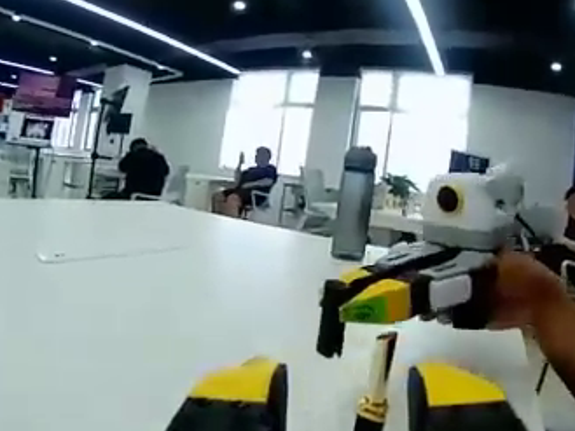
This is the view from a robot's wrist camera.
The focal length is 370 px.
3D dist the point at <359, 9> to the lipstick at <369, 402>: 3.92 metres.
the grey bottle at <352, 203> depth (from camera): 0.74 metres.
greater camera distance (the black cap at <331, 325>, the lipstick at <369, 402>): The black cap.
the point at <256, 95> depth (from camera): 5.60 metres.
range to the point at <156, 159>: 3.42 metres.
